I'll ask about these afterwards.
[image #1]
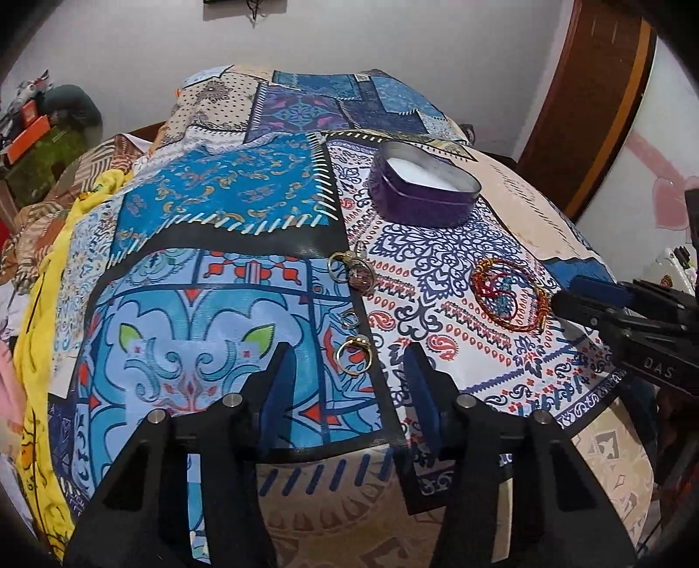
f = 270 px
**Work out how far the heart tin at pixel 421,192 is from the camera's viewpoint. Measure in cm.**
17.7

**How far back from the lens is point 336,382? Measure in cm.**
12.5

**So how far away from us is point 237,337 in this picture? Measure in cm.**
12.2

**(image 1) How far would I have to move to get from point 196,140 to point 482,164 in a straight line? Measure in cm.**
47.2

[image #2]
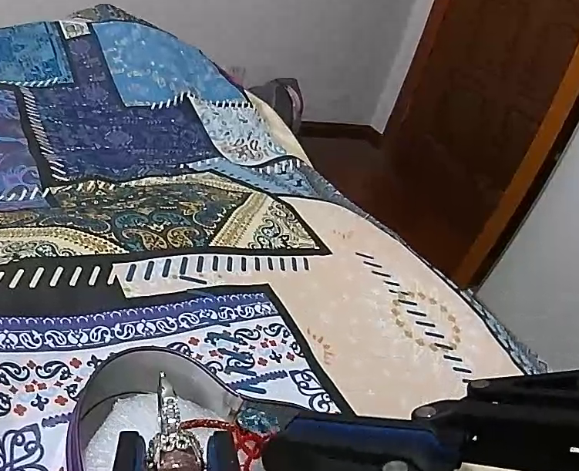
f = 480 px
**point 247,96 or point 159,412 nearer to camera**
point 159,412

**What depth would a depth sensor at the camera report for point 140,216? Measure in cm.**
28.7

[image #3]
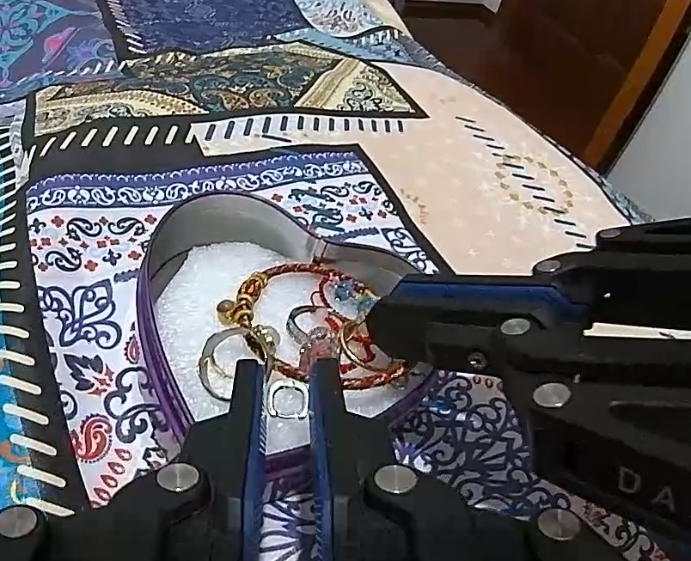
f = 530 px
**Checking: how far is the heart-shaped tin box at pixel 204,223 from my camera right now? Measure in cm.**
17.6

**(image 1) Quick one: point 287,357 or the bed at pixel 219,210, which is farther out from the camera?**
bed at pixel 219,210

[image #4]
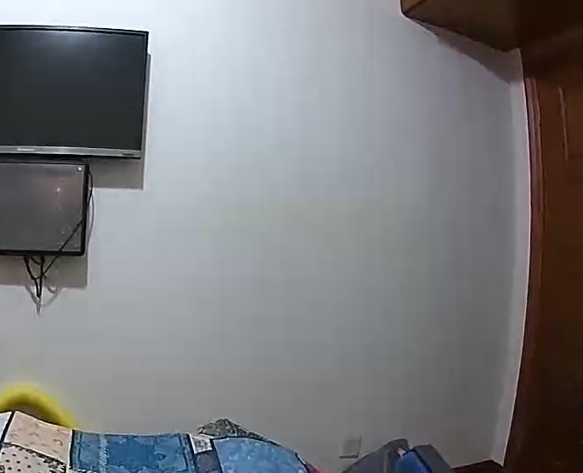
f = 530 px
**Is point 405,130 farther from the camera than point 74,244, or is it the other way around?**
point 405,130

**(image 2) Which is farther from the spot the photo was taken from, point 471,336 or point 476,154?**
point 476,154

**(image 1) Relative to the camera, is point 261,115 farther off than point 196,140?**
yes

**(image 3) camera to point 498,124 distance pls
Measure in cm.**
34.9

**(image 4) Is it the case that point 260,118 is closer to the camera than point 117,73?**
no

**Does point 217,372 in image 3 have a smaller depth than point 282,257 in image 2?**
yes

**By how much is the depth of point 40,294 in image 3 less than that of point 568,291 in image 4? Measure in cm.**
184.7

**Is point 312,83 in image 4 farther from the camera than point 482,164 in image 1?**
yes

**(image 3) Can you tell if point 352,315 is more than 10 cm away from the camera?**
yes

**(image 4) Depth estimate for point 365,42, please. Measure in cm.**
202.4

